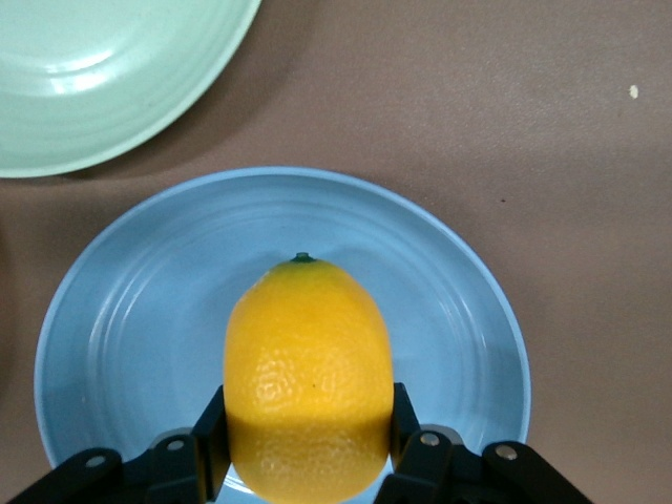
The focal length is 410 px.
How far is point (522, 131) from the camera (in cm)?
16.4
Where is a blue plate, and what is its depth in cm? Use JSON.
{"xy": [131, 345], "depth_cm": 17.5}
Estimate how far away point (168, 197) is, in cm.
15.1
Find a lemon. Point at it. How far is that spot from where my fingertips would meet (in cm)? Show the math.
Where the fingertips would meet: at (311, 401), depth ≈ 16.4 cm
Lemon: at (309, 382), depth ≈ 12.0 cm
Ahead = object depth - fingertip depth = 12.0 - 16.4 = -4.4 cm
Right of the fingertips ≈ 0.2 cm
Down from the fingertips ≈ -2.2 cm
Total distance = √(ahead² + right² + down²) = √((-4.4)² + 0.2² + (-2.2)²) = 4.9 cm
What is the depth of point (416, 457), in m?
0.105
